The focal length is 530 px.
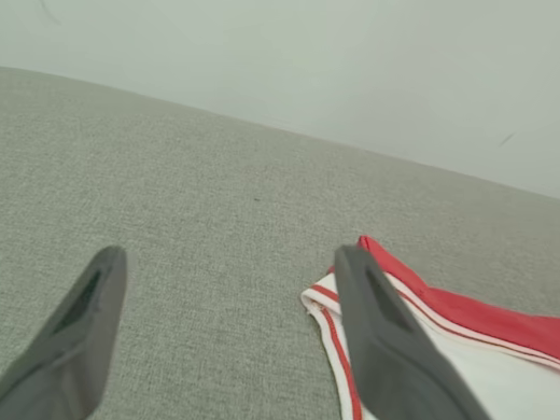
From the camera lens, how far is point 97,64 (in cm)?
59.4

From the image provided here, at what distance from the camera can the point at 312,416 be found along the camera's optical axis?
0.647 feet

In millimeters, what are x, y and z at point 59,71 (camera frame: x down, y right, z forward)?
(-163, -259, 595)

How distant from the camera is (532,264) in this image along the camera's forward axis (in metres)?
0.339

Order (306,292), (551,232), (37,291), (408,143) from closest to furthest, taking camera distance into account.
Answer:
1. (37,291)
2. (306,292)
3. (551,232)
4. (408,143)

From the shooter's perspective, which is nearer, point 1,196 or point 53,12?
point 1,196

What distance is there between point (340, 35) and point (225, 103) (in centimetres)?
14.9

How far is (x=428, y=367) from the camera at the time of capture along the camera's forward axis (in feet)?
0.246

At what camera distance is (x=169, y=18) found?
1.902 ft

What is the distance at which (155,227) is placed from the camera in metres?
0.265

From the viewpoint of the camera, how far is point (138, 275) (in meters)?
0.234

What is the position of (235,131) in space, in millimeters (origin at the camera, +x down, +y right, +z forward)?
(-62, -37, 419)

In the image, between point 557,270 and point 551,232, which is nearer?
point 557,270

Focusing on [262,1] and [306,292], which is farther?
[262,1]

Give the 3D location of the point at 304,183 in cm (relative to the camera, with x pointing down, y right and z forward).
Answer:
(-1.7, 1.5, 35.5)

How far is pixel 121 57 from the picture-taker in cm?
59.3

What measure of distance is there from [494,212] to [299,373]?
0.252 m

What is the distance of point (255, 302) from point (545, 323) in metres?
0.147

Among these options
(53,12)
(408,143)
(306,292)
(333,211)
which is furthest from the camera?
(408,143)

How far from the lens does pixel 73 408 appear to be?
0.073m

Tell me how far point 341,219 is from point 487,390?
13.4 centimetres

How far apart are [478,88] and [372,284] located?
0.590 metres

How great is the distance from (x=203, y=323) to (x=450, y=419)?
0.162m
